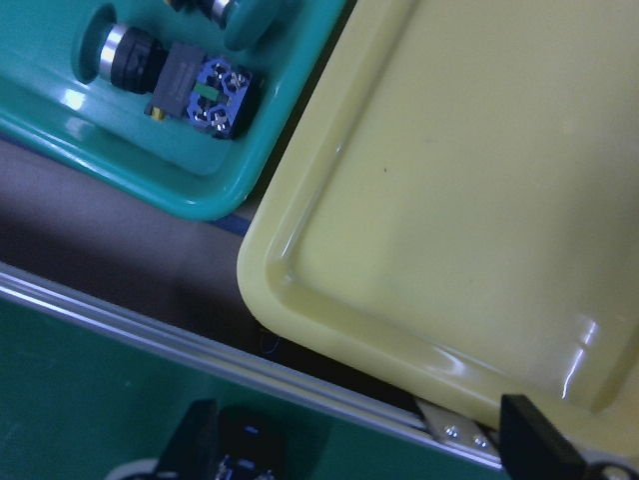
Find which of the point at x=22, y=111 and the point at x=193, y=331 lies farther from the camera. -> The point at x=193, y=331, I'd say.
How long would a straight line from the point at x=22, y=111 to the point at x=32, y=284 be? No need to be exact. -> The distance is about 87 millimetres.
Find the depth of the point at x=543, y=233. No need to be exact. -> Its depth is about 263 millimetres.
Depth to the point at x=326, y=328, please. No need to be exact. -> I'd estimate 232 millimetres.
